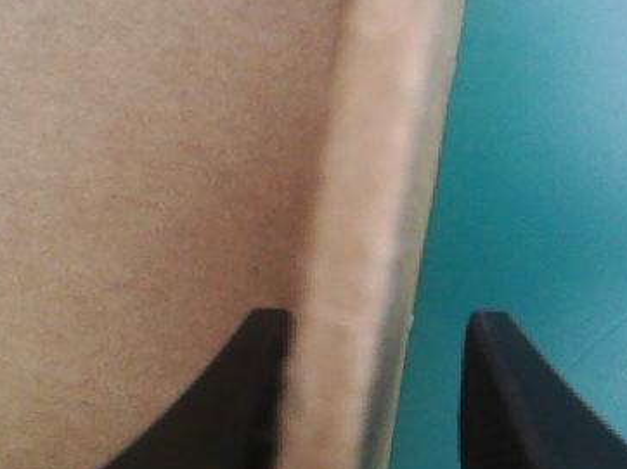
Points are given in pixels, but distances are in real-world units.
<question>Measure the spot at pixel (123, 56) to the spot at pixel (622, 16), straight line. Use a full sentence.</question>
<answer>The spot at pixel (622, 16) lies at a distance from the spot at pixel (123, 56) of about 0.090 m.</answer>
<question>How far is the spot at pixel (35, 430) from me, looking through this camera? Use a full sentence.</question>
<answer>The distance between the lens and the spot at pixel (35, 430) is 0.182 m.</answer>
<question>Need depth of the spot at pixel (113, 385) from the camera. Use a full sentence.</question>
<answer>The camera sees the spot at pixel (113, 385) at a depth of 0.177 m.</answer>
